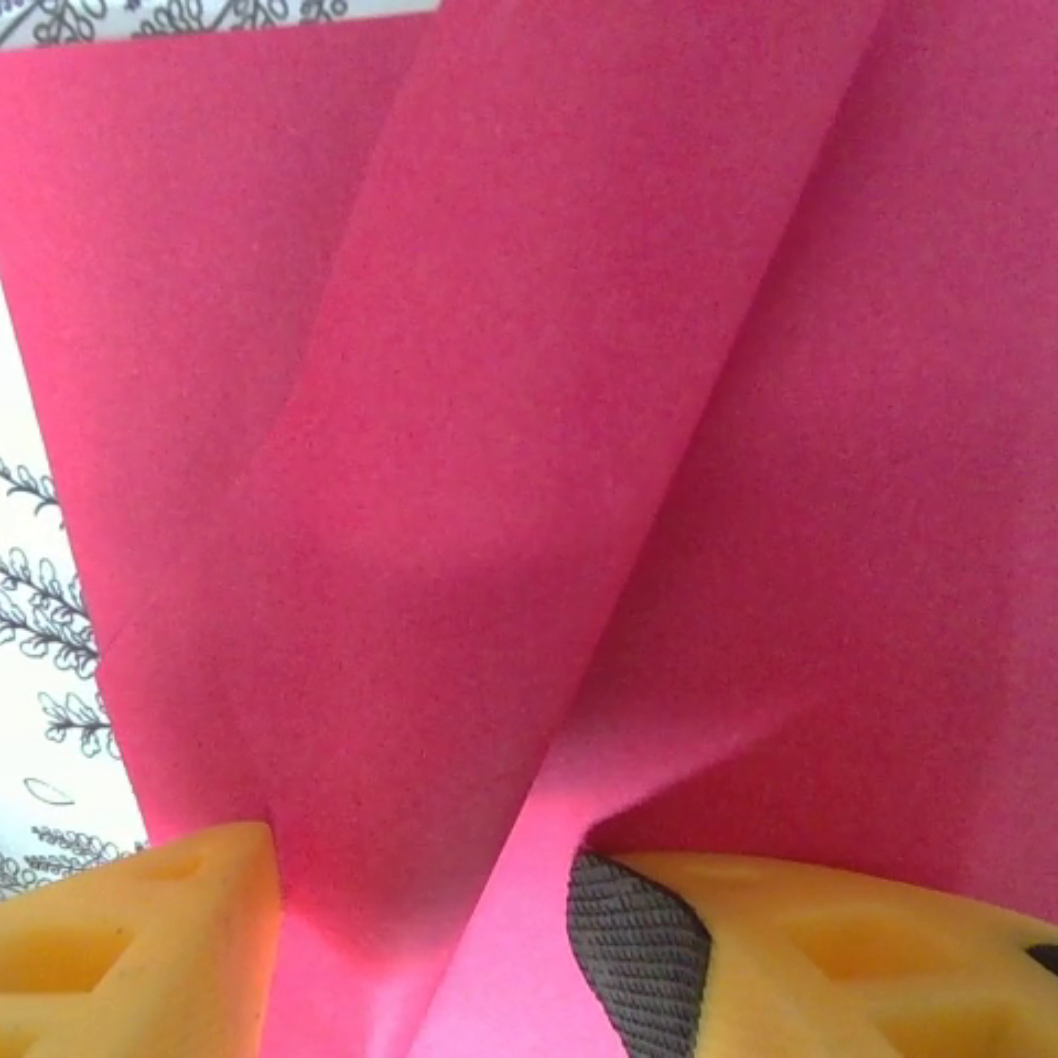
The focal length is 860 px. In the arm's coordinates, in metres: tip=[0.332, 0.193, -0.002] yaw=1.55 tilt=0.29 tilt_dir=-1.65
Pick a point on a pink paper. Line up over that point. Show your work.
Pink paper: pixel (693, 497)
Where the gripper would land: (462, 856)
Error right in the picture ≈ 0.019 m
Error up in the picture ≈ 0.045 m
Picture right, in the arm's axes = (cos(yaw), sin(yaw)) = (cos(1.55), sin(1.55)) = (0.021, 1.000)
Picture up, in the arm's axes = (-sin(yaw), cos(yaw)) = (-1.000, 0.021)
Move = error right × picture right + error up × picture up = 0.019 × (0.021, 1.000) + 0.045 × (-1.000, 0.021) = (-0.045, 0.020) m
Target = tip + move = (0.332, 0.193) + (-0.045, 0.020) = (0.287, 0.213) m
Length of the move = √((-0.045)² + 0.020²) = 0.049 m
Lined up to begin with (within 0.02 m)? 0.049 ≥ 0.02, so no
